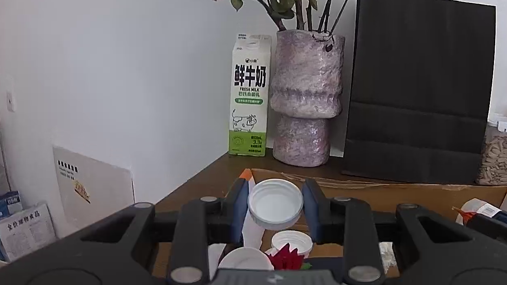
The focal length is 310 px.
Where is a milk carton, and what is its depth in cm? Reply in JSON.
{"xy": [250, 69], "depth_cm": 55.9}
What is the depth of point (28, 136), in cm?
96.7
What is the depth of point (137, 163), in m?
0.797
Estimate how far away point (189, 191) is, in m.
0.416
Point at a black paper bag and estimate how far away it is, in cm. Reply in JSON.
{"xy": [422, 54], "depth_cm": 46.9}
